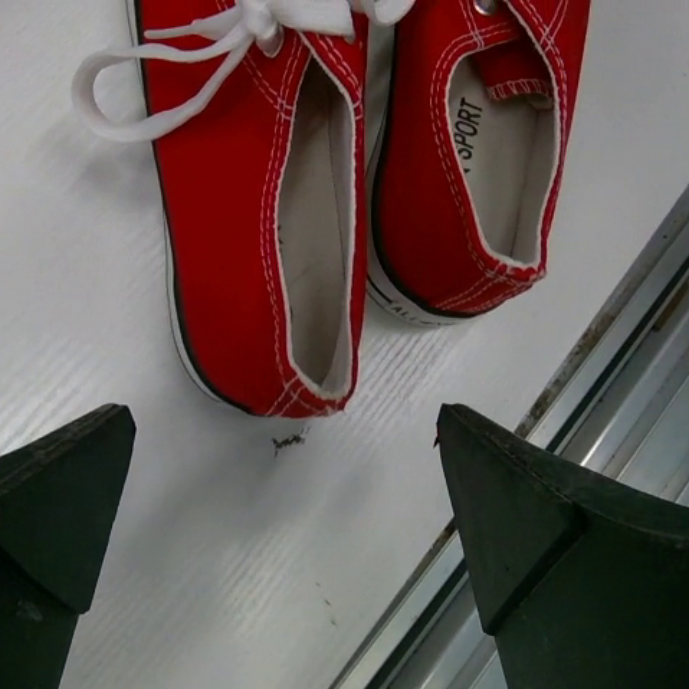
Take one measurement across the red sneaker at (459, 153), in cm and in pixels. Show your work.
True size ≈ 5.8 cm
Opposite edges: (383, 140), (561, 172)
Size in pixels = √((561 − 383)² + (172 − 140)²) = 181 px
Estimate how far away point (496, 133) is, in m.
0.216
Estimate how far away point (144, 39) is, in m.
0.174
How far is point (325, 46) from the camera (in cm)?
14.3
